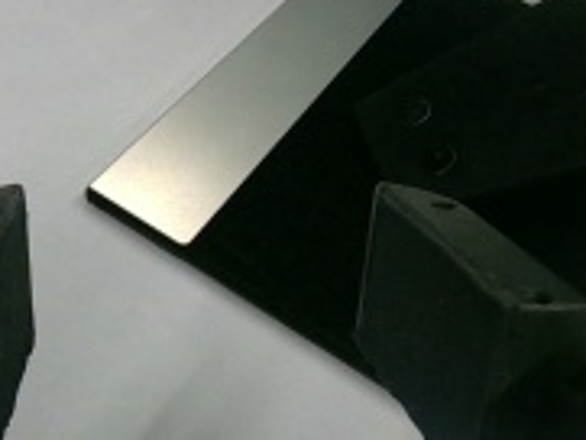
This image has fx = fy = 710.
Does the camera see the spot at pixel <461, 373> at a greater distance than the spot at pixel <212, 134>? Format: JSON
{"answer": false}
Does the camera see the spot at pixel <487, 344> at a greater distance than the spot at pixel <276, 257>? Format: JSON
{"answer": false}
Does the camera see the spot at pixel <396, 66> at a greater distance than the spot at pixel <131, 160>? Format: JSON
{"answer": true}
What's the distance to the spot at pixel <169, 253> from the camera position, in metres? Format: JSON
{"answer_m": 0.166}
